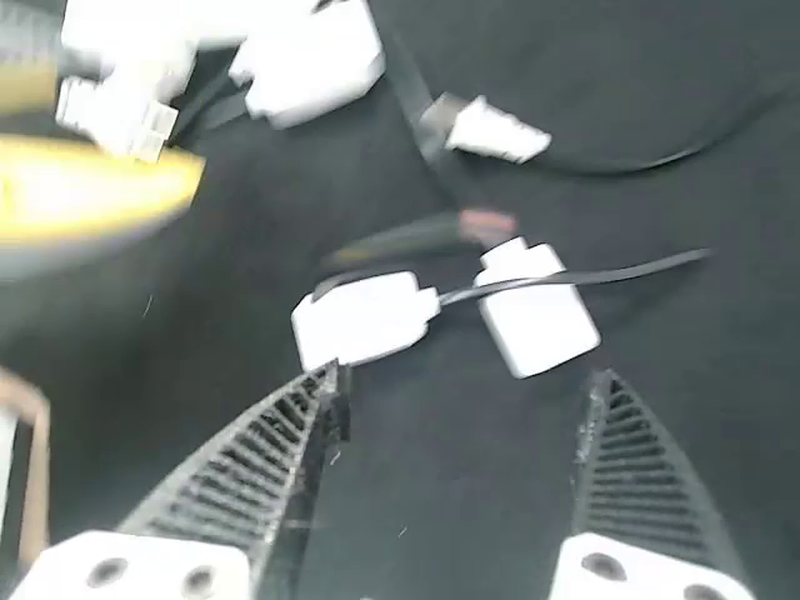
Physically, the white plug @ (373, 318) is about 2.5 inches in length.
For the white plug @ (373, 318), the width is 1.3 inches.
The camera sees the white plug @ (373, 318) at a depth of 9.5 inches.
